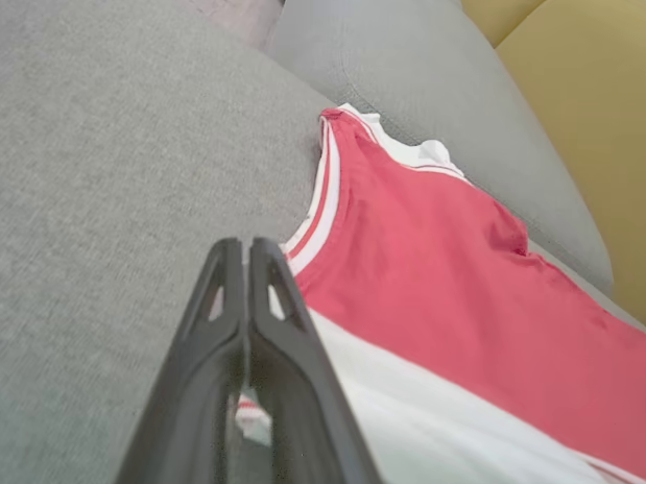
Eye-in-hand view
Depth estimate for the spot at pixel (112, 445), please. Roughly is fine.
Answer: ~15 centimetres
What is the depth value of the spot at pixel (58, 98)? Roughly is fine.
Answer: ~21 centimetres
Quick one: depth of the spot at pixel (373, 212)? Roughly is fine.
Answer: ~31 centimetres
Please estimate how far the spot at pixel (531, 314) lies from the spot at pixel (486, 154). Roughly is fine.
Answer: ~38 centimetres
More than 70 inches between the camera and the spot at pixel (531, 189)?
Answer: no
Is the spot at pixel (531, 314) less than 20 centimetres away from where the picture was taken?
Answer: no
